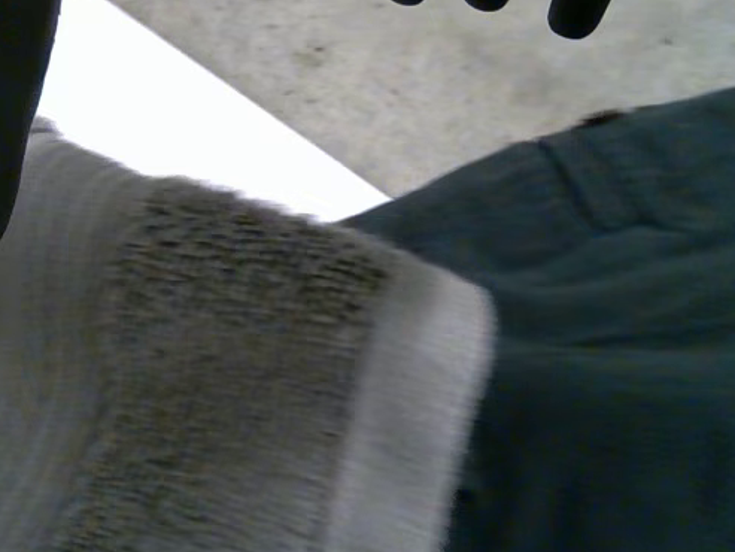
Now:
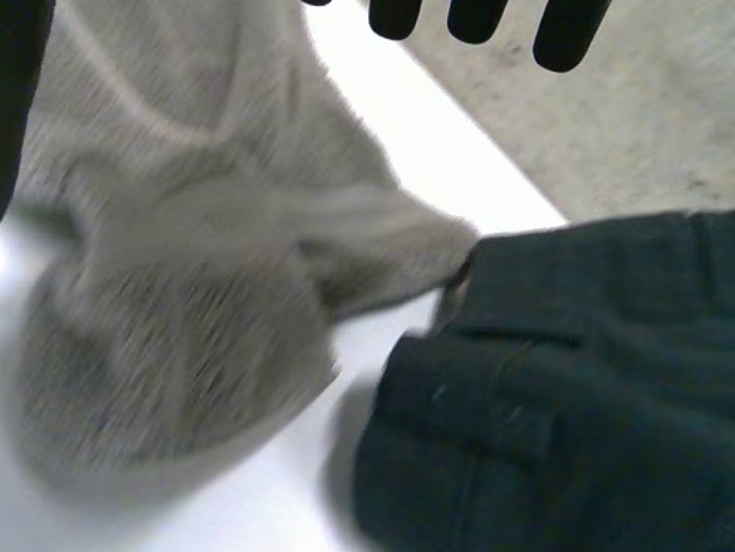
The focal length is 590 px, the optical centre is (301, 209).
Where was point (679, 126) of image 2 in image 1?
[485, 94]
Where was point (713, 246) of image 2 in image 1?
[568, 164]
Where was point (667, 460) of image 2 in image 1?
[632, 410]
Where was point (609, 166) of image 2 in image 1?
[433, 147]
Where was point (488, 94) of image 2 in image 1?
[302, 100]
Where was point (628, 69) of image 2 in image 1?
[427, 49]
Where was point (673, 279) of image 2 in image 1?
[541, 208]
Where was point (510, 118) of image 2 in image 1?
[329, 119]
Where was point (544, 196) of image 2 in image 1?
[381, 190]
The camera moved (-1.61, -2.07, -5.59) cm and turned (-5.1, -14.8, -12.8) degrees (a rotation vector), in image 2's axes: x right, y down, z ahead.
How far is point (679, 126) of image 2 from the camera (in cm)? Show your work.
Match in image 1: (485, 94)
Lens distortion: small
Without the rotation = (485, 94) rotated by (5.1, 14.8, 12.8) degrees = (708, 89)
Shift in y = 89 - 126 = -37 px
Pixels from centre = 89 - 209 = -120 px
Depth = (focal length * move down - pixels from centre * move ahead) / shift = (590 * (-2.07) - (-120) * (-5.59)) / (-37) = (-1221.3 - 670.8) / (-37) = -1892.1 / (-37) = 51.1 cm
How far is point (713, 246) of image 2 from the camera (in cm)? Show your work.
Match in image 1: (568, 164)
Lens distortion: small
Without the rotation = (568, 164) rotated by (5.1, 14.8, 12.8) degrees = (794, 189)
Shift in x = 794 - 713 = 81 px
Pixels from centre = 794 - 301 = 493 px
Depth = (focal length * move right - pixels from centre * move ahead) / shift = (590 * (-1.61) - 493 * (-5.59)) / 81 = (-949.9 - (-2755.87)) / 81 = 1805.97 / 81 = 22.3 cm
